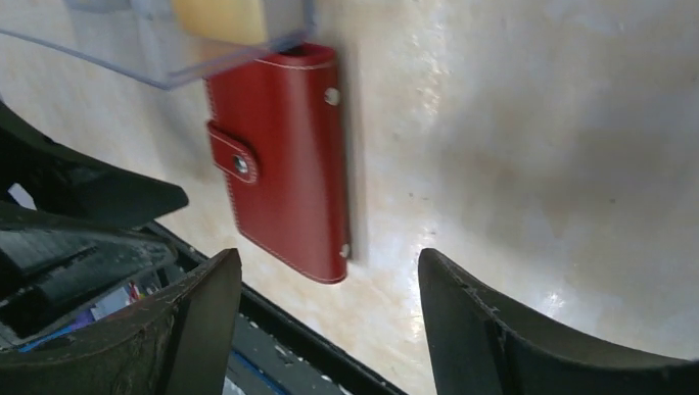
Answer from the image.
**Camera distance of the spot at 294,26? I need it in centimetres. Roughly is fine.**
Estimated at 16 centimetres.

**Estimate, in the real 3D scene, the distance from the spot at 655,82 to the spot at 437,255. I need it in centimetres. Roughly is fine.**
7 centimetres or so.

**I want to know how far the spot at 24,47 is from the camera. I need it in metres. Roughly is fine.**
Looks like 0.40 metres.

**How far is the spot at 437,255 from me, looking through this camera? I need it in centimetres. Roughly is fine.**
Approximately 13 centimetres.

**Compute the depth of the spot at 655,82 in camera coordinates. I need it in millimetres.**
About 104 millimetres.

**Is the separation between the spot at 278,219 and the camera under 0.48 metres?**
Yep

